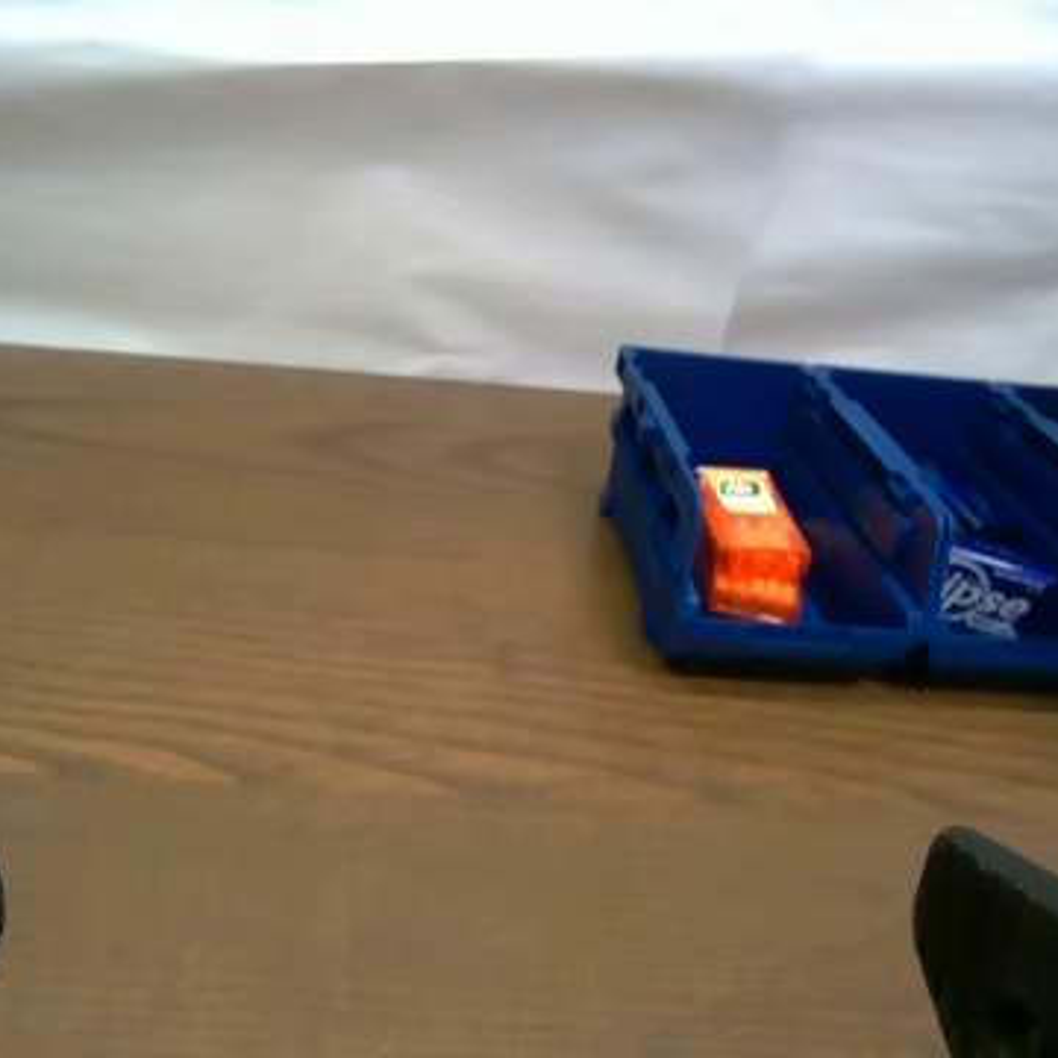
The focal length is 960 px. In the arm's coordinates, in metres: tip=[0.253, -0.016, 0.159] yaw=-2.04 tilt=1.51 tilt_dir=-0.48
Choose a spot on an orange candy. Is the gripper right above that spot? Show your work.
Orange candy: at (756, 553)
Where the gripper would land: below the image
Gap right in the image ≈ 0.131 m
Gap up in the image ≈ 0.284 m
Image right, in the arm's axes = (cos(yaw), sin(yaw)) = (cos(-2.04), sin(-2.04)) = (-0.452, -0.892)
Image up, in the arm's axes = (-sin(yaw), cos(yaw)) = (0.892, -0.452)
Move = gap right * image right + gap up * image up = 0.131 * (-0.452, -0.892) + 0.284 * (0.892, -0.452) = (0.194, -0.245) m
New position = tip + move = (0.253, -0.016) + (0.194, -0.245) = (0.447, -0.261) m
Length of the move = sqrt(0.194^2 + (-0.245)^2) = 0.313 m
Lined up (within 0.02 m)? 0.313 >= 0.02, so no
